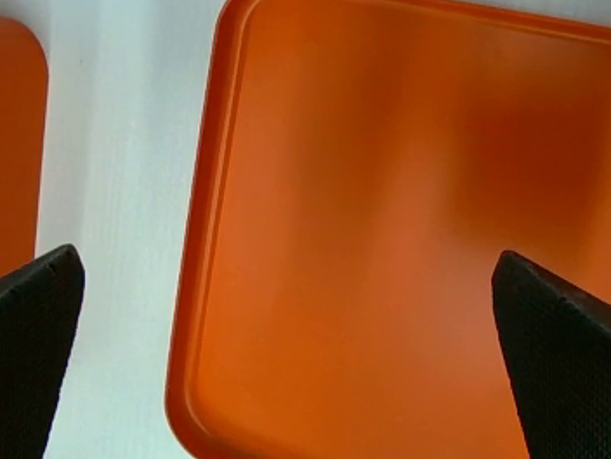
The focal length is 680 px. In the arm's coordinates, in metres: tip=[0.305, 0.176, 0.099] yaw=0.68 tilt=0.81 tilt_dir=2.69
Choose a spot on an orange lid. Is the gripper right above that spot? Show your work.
Orange lid: at (396, 138)
Where the gripper would land: (390, 204)
Offset right in the picture ~ 0.002 m
Offset up in the picture ~ 0.023 m
Picture right, in the arm's axes = (cos(yaw), sin(yaw)) = (cos(0.68), sin(0.68)) = (0.778, 0.629)
Picture up, in the arm's axes = (-sin(yaw), cos(yaw)) = (-0.629, 0.778)
Move = offset right * picture right + offset up * picture up = 0.002 * (0.778, 0.629) + 0.023 * (-0.629, 0.778) = (-0.013, 0.019) m
Target = tip + move = (0.305, 0.176) + (-0.013, 0.019) = (0.292, 0.195) m
Length of the move = sqrt((-0.013)**2 + 0.019**2) = 0.023 m
Lined up (within 0.02 m)? 0.023 >= 0.02, so no
